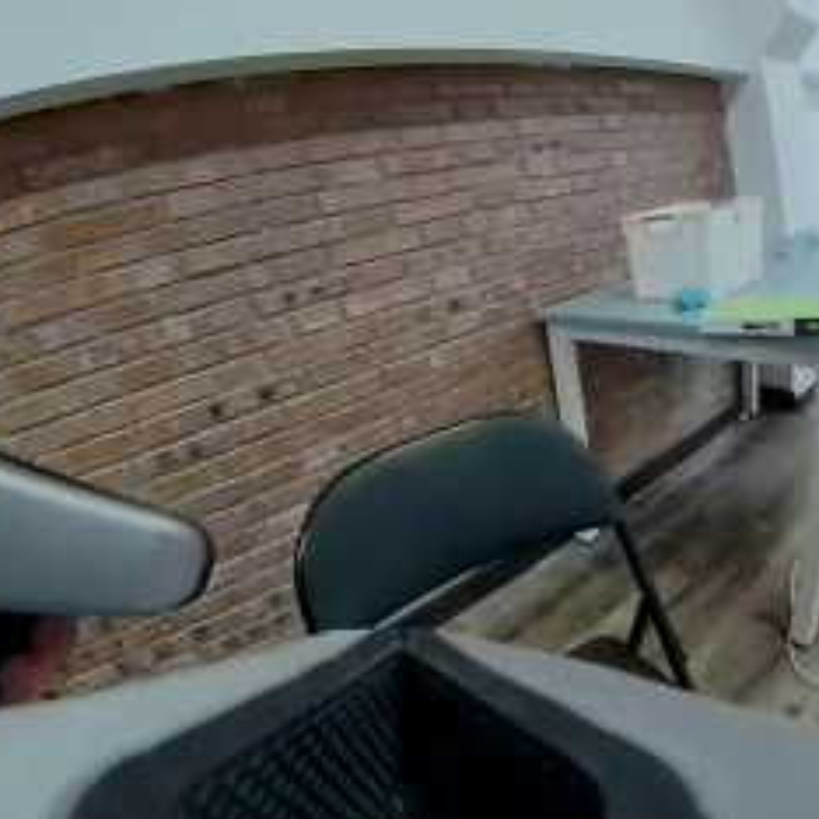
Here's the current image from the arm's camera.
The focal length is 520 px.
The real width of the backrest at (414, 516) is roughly 0.175 m.
